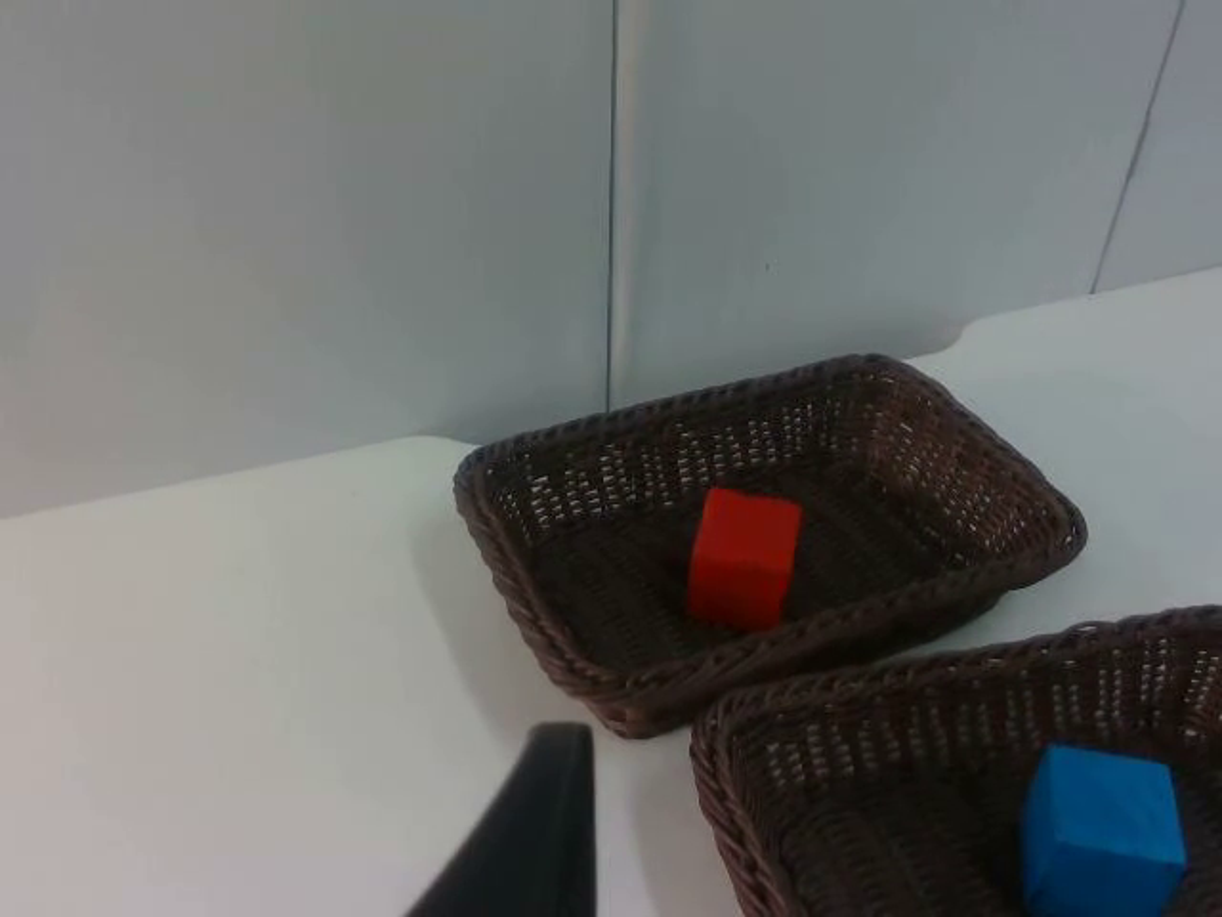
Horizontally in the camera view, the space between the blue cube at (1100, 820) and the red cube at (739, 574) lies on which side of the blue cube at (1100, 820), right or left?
Left.

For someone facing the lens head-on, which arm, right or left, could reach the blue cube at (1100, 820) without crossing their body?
Left.

